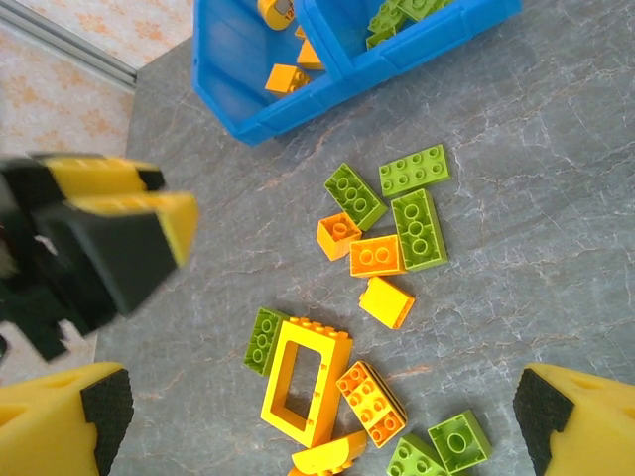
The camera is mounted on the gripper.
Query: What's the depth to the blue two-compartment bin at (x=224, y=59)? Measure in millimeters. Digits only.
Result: 450
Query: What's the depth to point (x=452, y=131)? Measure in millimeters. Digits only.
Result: 351
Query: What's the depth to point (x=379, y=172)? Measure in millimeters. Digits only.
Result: 374
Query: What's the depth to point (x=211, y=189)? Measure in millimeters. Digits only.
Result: 540
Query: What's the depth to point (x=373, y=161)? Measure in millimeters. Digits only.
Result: 395
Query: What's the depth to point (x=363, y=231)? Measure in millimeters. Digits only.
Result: 383
